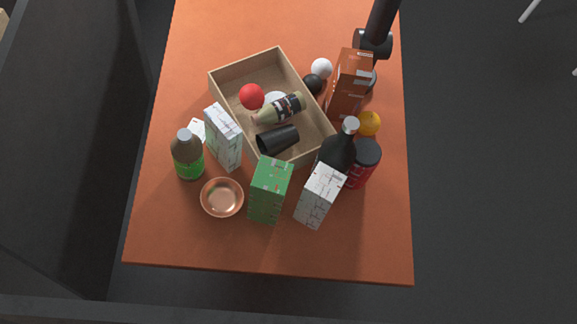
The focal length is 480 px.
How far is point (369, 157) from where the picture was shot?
1.032 metres

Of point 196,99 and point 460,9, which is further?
point 460,9

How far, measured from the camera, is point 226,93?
1.224m

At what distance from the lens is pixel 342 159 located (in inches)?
37.50

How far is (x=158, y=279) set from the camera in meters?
1.706

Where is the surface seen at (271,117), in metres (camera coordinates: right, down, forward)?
(-0.040, -0.105, 1.120)

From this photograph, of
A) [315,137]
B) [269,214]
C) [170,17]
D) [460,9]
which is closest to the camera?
[269,214]

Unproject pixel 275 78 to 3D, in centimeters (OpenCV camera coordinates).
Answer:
(-3.5, -22.3, 126.2)

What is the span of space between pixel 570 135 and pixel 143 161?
1961 millimetres

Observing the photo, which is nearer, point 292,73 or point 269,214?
point 269,214

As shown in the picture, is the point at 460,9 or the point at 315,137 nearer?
the point at 315,137

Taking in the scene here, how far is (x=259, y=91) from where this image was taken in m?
1.139

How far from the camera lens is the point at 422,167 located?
2.028 meters

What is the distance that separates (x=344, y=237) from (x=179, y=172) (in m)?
0.405

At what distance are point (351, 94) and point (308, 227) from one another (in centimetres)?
32.6

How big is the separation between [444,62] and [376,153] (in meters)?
1.445

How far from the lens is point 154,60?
2101 millimetres

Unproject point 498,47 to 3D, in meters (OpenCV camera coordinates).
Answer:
(1.044, -0.572, 2.370)

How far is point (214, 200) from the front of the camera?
1096 millimetres

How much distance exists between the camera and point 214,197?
1100 millimetres

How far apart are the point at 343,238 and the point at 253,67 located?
0.497 metres

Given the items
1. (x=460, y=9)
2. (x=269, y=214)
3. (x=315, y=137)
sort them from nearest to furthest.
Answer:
(x=269, y=214) < (x=315, y=137) < (x=460, y=9)

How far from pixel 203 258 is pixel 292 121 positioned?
406mm
